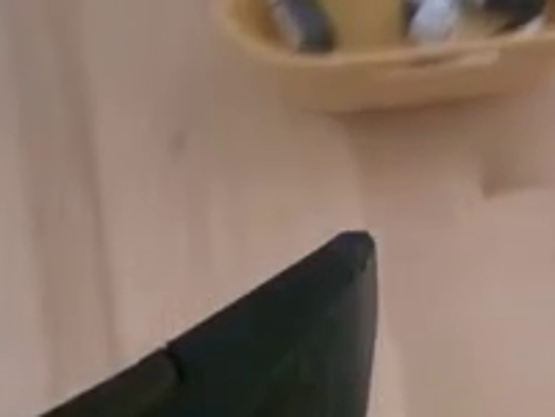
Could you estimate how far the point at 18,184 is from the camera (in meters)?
0.372

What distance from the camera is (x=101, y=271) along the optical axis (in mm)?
360

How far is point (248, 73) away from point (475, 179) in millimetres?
101

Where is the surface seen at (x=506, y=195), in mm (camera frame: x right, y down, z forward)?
(89, -4, 348)

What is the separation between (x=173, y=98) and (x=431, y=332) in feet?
0.448

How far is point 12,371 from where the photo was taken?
1.161 feet

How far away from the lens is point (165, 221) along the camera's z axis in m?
0.362

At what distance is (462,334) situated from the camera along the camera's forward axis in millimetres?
337

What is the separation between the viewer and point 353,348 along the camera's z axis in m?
0.091

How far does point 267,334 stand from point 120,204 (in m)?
0.292

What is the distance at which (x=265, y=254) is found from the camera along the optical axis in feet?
1.160

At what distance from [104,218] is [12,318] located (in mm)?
46

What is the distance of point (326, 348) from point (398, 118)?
287 millimetres

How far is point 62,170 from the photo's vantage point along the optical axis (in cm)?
37.2

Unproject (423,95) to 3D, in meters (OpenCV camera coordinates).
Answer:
(0.054, -0.042, 0.335)

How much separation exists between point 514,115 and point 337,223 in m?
0.084

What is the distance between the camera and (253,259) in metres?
0.354

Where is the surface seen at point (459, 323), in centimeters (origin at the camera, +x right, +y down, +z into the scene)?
(6.8, 4.3, 33.8)
